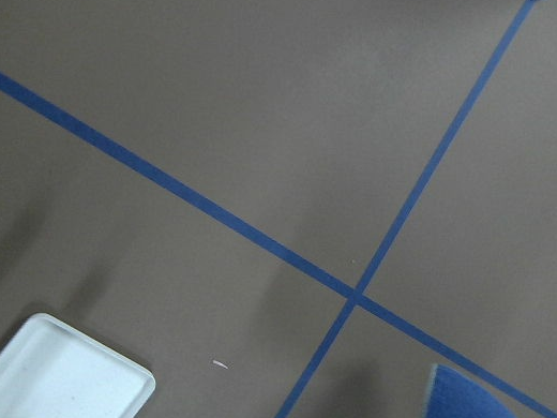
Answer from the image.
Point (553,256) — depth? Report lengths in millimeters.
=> 521 mm
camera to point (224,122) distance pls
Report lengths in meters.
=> 0.369 m
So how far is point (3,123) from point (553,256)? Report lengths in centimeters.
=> 51.5 cm
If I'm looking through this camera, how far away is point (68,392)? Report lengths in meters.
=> 0.360 m
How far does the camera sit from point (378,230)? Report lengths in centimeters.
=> 43.6 cm
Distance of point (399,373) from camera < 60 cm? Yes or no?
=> Yes
